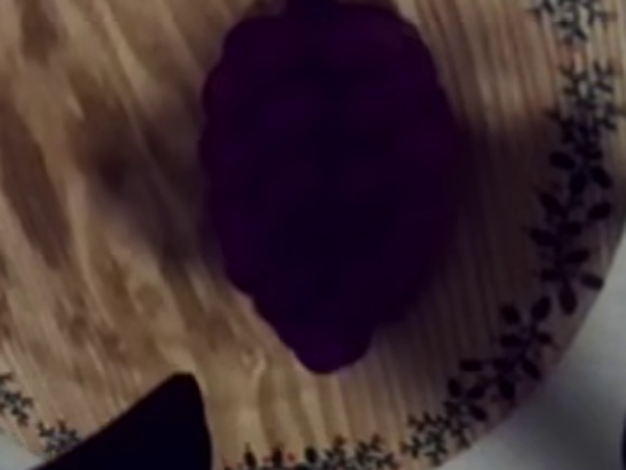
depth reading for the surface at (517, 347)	8.3 inches
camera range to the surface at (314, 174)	6.3 inches
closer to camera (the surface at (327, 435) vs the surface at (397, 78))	The surface at (397, 78)
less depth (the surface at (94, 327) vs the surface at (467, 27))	The surface at (467, 27)
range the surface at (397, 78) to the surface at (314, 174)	1.1 inches
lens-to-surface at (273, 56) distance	6.2 inches
